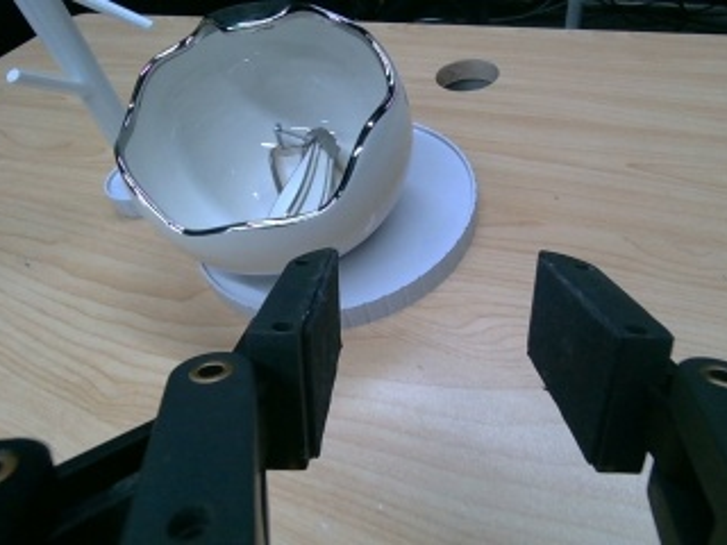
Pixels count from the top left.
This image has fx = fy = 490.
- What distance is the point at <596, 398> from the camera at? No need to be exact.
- It's roughly 3 in from the lens.
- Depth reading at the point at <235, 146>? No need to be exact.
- Looks like 11 in.
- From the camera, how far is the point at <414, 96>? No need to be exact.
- I'd say 15 in.
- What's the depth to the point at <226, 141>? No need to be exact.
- 11 in or so.
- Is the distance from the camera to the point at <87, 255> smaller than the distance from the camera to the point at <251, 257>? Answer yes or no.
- No
